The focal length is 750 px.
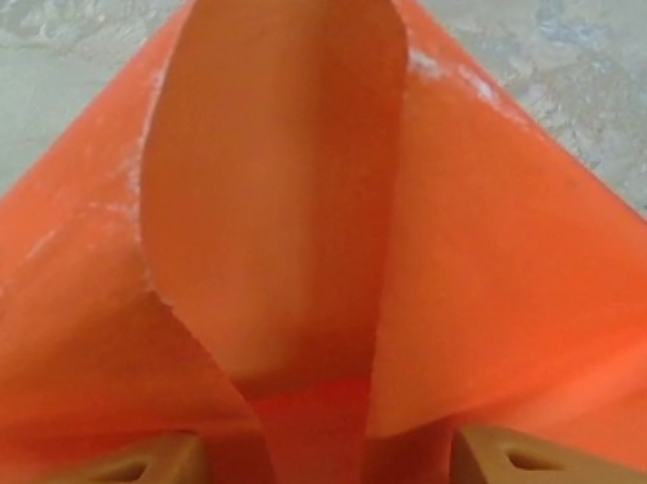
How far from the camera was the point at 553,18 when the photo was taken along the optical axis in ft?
1.152

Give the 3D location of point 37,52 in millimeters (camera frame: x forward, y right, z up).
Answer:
(327, -128, 84)

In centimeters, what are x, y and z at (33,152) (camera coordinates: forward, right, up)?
(30.1, -11.8, 3.6)

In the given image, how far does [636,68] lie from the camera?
1.107 feet

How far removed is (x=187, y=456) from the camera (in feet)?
0.281

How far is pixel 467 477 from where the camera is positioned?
0.086 meters

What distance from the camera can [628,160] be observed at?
0.311 metres

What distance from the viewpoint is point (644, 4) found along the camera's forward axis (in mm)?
358

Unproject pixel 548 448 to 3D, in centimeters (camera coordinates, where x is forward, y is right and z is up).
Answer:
(8.5, 2.5, -2.3)

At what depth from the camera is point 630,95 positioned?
329 millimetres

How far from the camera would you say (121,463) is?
8.3 cm

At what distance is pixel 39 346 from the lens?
0.080 metres
